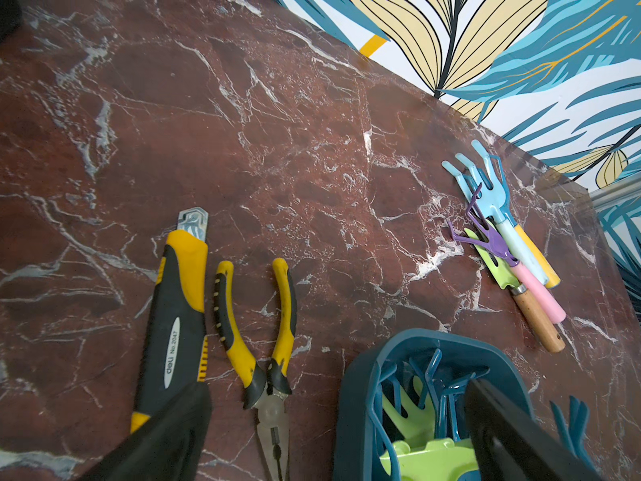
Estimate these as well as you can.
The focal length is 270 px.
Q: Is pixel x=588, y=138 set back farther from the camera than pixel x=75, y=231?
A. Yes B. No
A: A.
Q: How far is pixel x=105, y=393 from where the picture was taken?
A. 35.4 cm B. 17.0 cm
A: B.
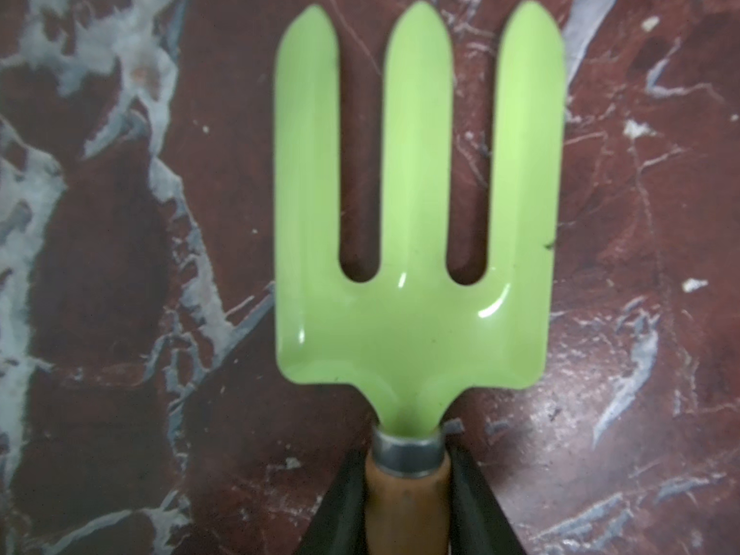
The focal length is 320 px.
Q: Is pixel x=255, y=405 set back farther from the camera than pixel x=565, y=293?
A. No B. Yes
A: B.
Q: How far is pixel x=150, y=54 from where the picture was taken?
A. 9.6 cm B. 2.7 cm C. 4.1 cm D. 6.3 cm
A: A.
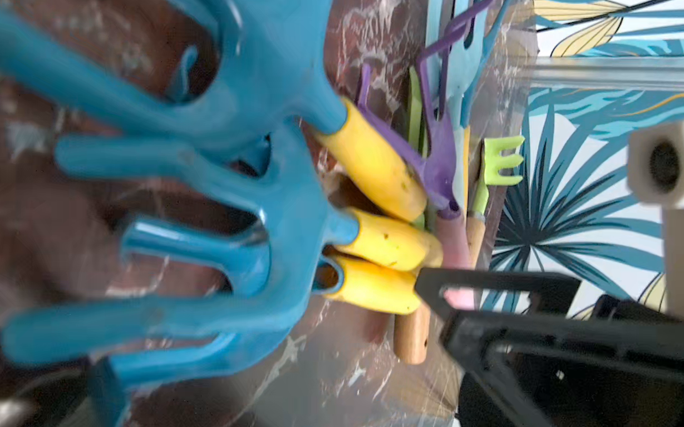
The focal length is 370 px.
Q: Is pixel x=172, y=146 set back farther from the camera than pixel x=398, y=248?
A. No B. Yes
A: A.
Q: How far is pixel x=572, y=125 from where the picture was taken?
A. 15.1 cm B. 142.1 cm C. 67.2 cm D. 31.8 cm
A: C.
